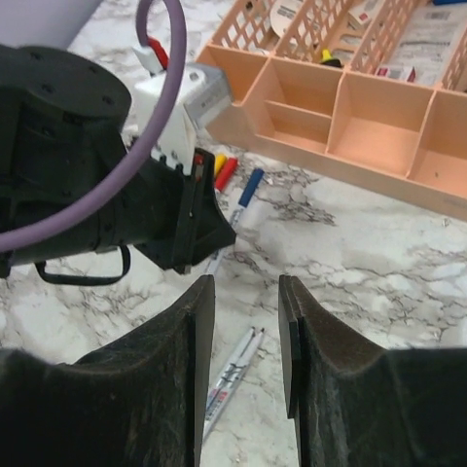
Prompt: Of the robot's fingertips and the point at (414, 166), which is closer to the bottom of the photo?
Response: the robot's fingertips

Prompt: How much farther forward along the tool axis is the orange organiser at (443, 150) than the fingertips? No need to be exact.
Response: 8 inches

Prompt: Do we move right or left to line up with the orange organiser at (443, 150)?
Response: right

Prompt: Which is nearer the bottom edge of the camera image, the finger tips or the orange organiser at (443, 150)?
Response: the finger tips

